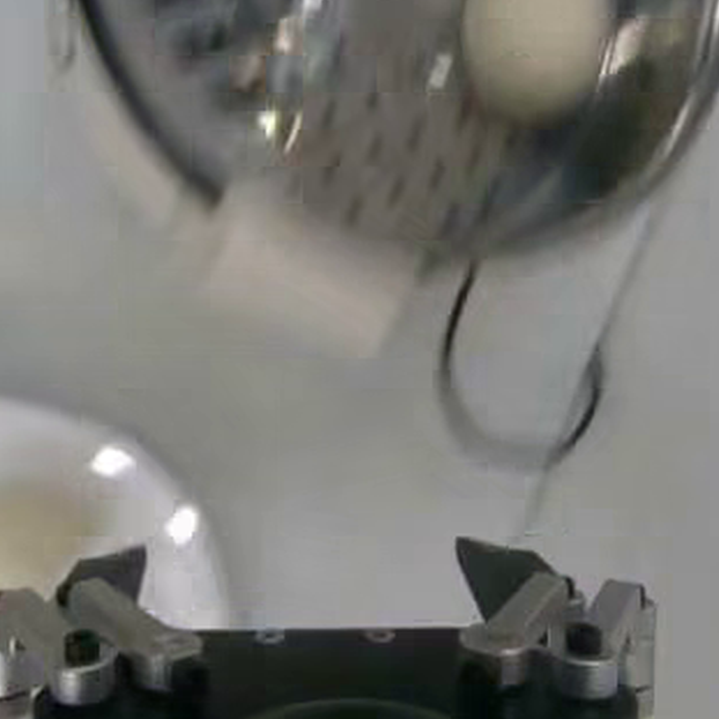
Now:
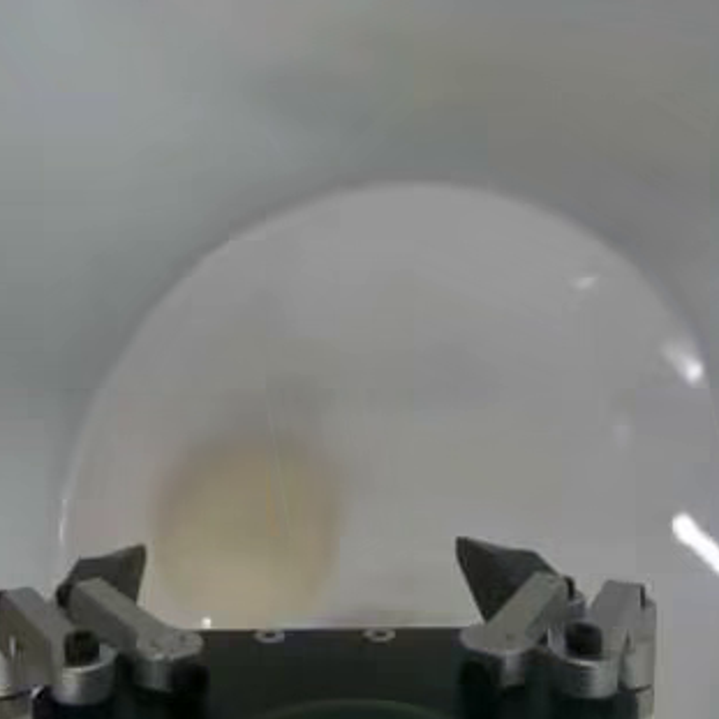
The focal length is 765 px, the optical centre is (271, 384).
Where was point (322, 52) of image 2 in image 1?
[0, 274]
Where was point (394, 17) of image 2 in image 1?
[65, 265]
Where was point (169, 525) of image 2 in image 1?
out of view
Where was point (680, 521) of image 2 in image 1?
hidden
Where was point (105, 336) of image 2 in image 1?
out of view
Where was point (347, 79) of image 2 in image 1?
[14, 299]
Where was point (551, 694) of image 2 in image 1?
on the gripper
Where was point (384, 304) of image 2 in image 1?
out of view
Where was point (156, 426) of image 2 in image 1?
out of view
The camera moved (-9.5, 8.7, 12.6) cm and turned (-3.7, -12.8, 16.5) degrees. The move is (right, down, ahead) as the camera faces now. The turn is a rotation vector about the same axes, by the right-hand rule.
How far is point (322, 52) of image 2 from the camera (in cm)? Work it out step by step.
Same point in image 1: (0, 274)
Lens distortion: small
Corrected for the turn = (0, 274) rotated by (3.7, 12.8, -16.5) degrees = (152, 285)
Shift in y = 285 - 52 = 233 px
Pixels from centre = 285 - 384 = -99 px
Depth = (focal length * move down - pixels from centre * move ahead) / shift = (765 * 8.7 - (-99) * 12.6) / 233 = (6655.5 - (-1247.4)) / 233 = 7902.9 / 233 = 33.9 cm
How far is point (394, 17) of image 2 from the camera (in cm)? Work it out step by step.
Same point in image 1: (65, 265)
Lens distortion: small
Corrected for the turn = (65, 265) rotated by (3.7, 12.8, -16.5) degrees = (206, 258)
Shift in y = 258 - 17 = 241 px
Pixels from centre = 258 - 384 = -126 px
Depth = (focal length * move down - pixels from centre * move ahead) / shift = (765 * 8.7 - (-126) * 12.6) / 241 = (6655.5 - (-1587.6)) / 241 = 8243.1 / 241 = 34.2 cm
